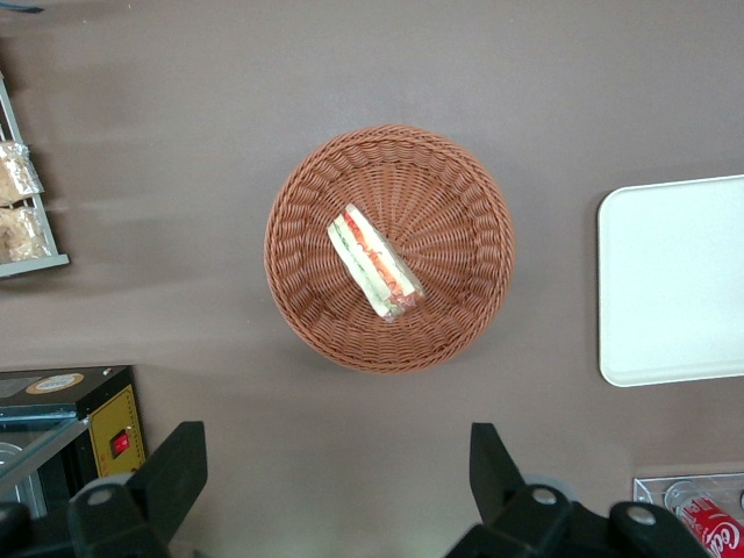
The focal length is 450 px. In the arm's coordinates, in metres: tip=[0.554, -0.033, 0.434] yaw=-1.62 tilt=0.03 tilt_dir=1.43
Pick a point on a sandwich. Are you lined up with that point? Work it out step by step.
Sandwich: at (376, 265)
Spot straight below the gripper: (370, 284)
Error right in the image ~ 0.006 m
Error up in the image ~ 0.019 m
Image right, in the arm's axes = (cos(yaw), sin(yaw)) = (cos(-1.62), sin(-1.62)) = (-0.049, -0.999)
Image up, in the arm's axes = (-sin(yaw), cos(yaw)) = (0.999, -0.049)
Move = error right * image right + error up * image up = 0.006 * (-0.049, -0.999) + 0.019 * (0.999, -0.049) = (0.019, -0.007) m
New position = tip + move = (0.554, -0.033) + (0.019, -0.007) = (0.573, -0.040) m
Length of the move = sqrt(0.019**2 + (-0.007)**2) = 0.02025 m
Lined up (within 0.02 m)? 0.02025 >= 0.02, so no
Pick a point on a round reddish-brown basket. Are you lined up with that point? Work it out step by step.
Round reddish-brown basket: at (466, 187)
Spot straight below the gripper: (370, 284)
Error right in the image ~ 0.113 m
Error up in the image ~ 0.104 m
Image right, in the arm's axes = (cos(yaw), sin(yaw)) = (cos(-1.62), sin(-1.62)) = (-0.049, -0.999)
Image up, in the arm's axes = (-sin(yaw), cos(yaw)) = (0.999, -0.049)
Move = error right * image right + error up * image up = 0.113 * (-0.049, -0.999) + 0.104 * (0.999, -0.049) = (0.098, -0.118) m
New position = tip + move = (0.554, -0.033) + (0.098, -0.118) = (0.652, -0.151) m
Length of the move = sqrt(0.098**2 + (-0.118)**2) = 0.153 m
Lined up (within 0.02 m)? 0.153 >= 0.02, so no
